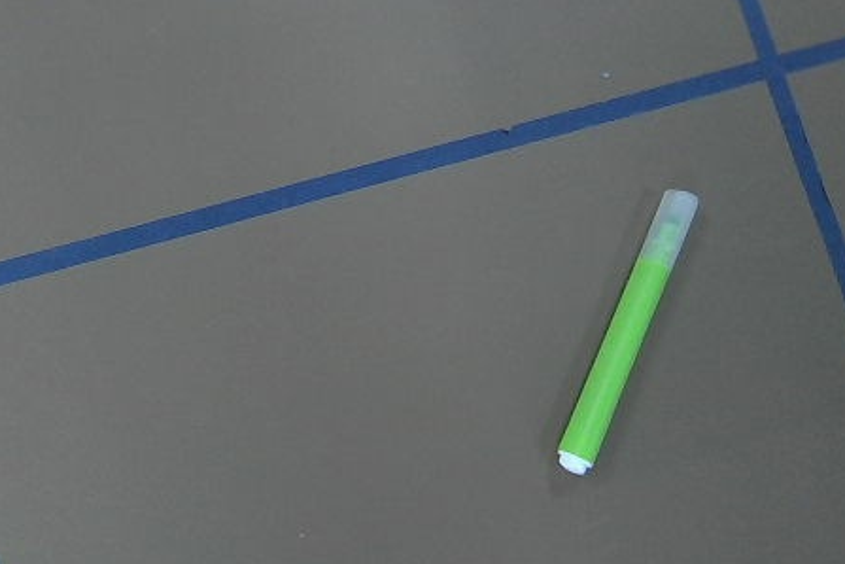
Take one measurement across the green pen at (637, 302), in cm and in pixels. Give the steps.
Actual size ≈ 13.6 cm
Edges: (569, 472), (682, 191)
Size in the image = √((682 − 569)² + (472 − 191)²) = 303 px
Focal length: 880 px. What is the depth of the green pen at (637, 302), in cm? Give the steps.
Distance from the camera = focal length × actual size / size in the image = 880 × 13.6 / 303 = 39.5 cm
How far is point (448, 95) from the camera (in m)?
0.407
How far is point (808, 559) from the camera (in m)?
0.392
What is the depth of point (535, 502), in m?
0.387
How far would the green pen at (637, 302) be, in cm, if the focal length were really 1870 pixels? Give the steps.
Distance from the camera = focal length × actual size / size in the image = 1870 × 13.6 / 303 = 83.9 cm
